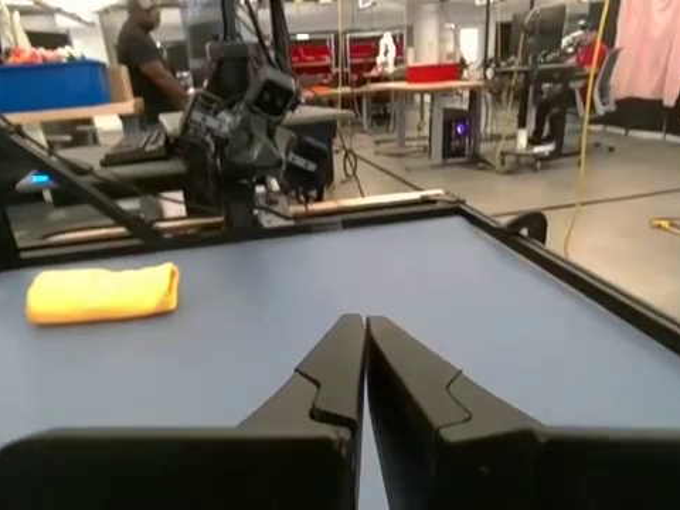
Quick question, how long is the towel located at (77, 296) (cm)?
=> 15.4cm
